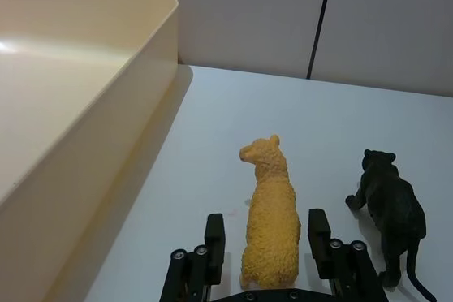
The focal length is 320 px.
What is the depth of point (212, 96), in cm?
33.2
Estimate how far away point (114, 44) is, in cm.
35.5
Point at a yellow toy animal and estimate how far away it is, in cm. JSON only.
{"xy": [269, 259], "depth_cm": 14.9}
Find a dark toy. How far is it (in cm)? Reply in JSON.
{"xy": [395, 210], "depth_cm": 17.3}
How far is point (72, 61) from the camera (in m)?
0.348
